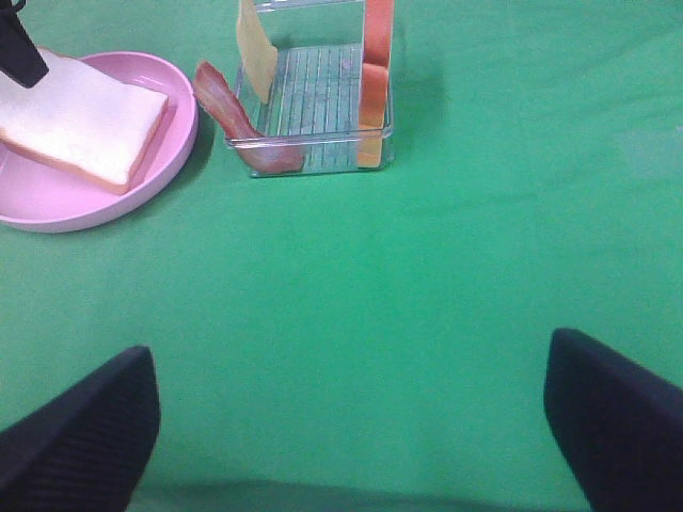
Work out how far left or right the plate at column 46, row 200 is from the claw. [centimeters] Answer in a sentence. The left/right gap between the gripper fingers and the plate at column 46, row 200 measures 23.9 cm left.
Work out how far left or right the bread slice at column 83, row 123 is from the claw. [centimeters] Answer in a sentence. The left/right gap between the gripper fingers and the bread slice at column 83, row 123 measures 20.9 cm left.
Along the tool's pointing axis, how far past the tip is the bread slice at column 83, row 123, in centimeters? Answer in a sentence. Projected onto the approach axis, the distance from the fingertips to the bread slice at column 83, row 123 comes to 36.1 cm.
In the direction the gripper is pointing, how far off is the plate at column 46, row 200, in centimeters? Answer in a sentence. Depth-wise, along the approach, the plate at column 46, row 200 lies in front of the fingers by 33.5 cm.
